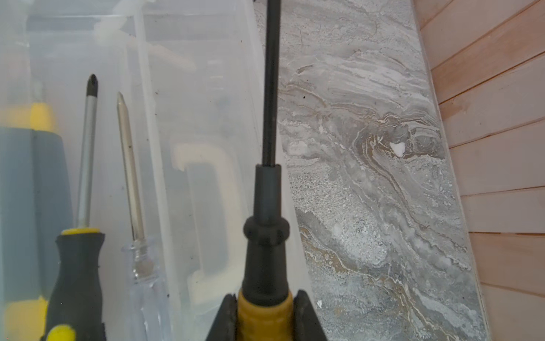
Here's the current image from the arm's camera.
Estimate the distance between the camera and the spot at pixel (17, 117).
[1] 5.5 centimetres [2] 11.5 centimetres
2
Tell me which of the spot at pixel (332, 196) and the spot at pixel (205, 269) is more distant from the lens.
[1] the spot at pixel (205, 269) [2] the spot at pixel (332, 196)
2
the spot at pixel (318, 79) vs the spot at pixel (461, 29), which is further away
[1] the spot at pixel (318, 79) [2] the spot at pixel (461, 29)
2
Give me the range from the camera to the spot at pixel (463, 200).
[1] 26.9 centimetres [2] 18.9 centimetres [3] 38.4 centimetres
3
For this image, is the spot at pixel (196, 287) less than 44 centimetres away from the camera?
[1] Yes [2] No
1
